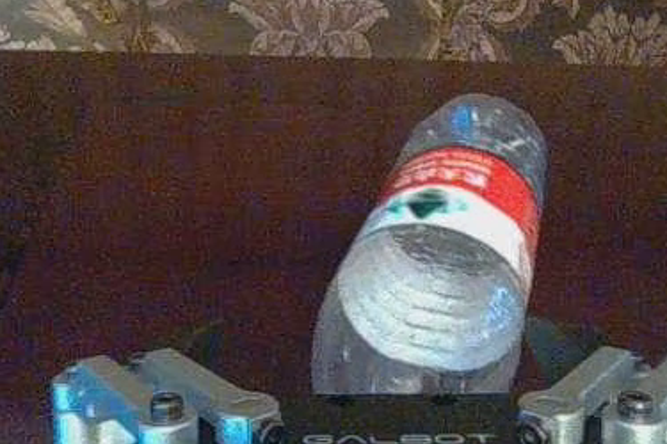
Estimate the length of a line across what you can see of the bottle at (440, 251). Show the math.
Actual size ≈ 6.3 cm
Edge pixels: (356, 236), (533, 268)
Size in pixels = √((533 - 356)² + (268 - 236)²) = 180 px
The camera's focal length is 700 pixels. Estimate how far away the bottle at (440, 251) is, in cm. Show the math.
Depth = focal length · actual size / size in pixels = 700 · 6.3 / 180 = 24.5 cm
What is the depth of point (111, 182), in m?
0.350
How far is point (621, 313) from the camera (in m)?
0.290
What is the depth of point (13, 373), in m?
0.246
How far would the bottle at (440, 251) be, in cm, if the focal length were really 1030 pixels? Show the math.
Depth = focal length · actual size / size in pixels = 1030 · 6.3 / 180 = 36.0 cm
